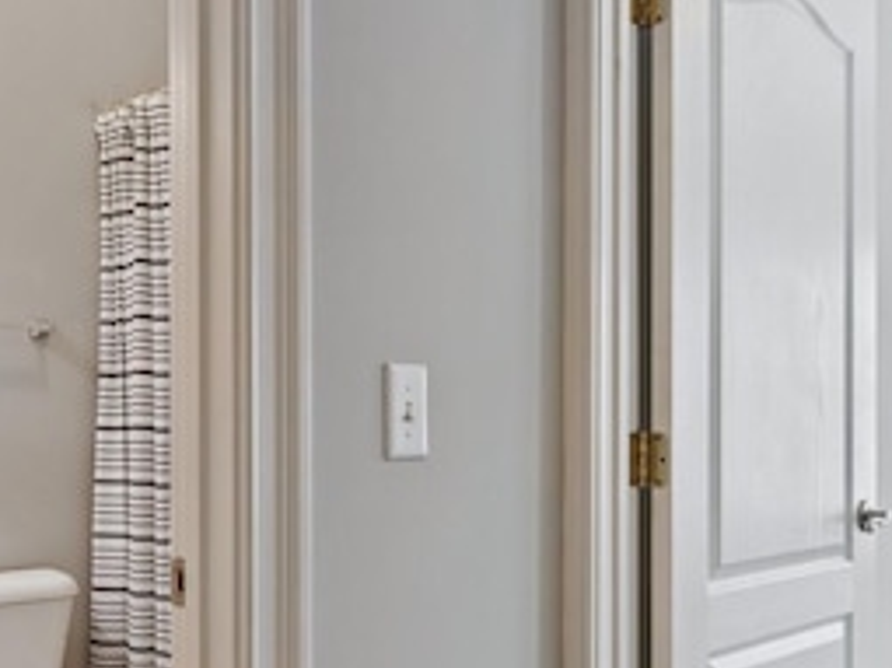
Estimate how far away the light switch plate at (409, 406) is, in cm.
141.0
